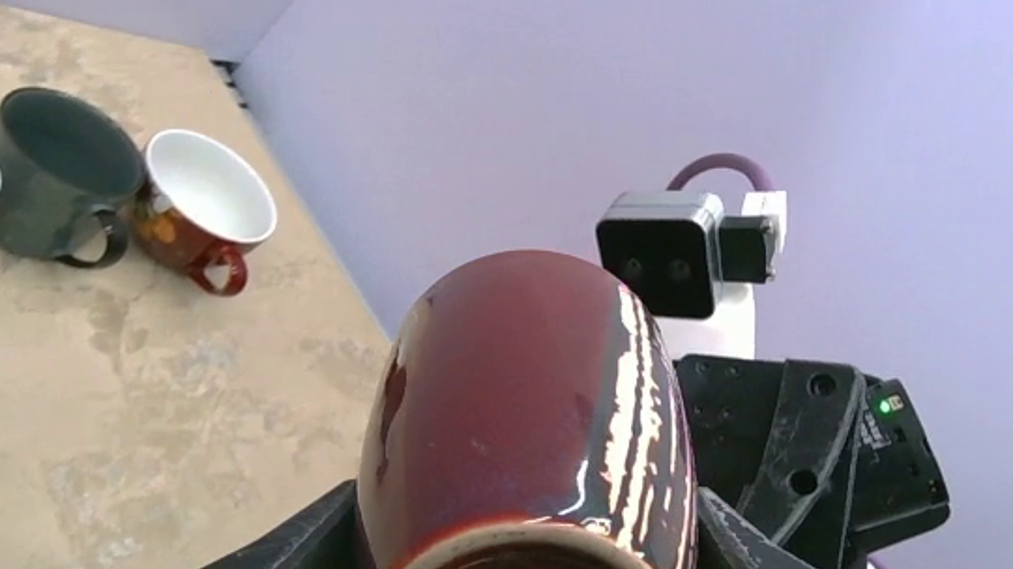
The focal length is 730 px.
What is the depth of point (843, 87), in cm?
64.2
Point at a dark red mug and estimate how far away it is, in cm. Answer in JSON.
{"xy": [525, 487], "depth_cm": 9.5}
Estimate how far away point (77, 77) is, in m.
0.650
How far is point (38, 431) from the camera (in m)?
0.472
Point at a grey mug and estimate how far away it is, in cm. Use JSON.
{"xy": [55, 191], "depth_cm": 48.0}
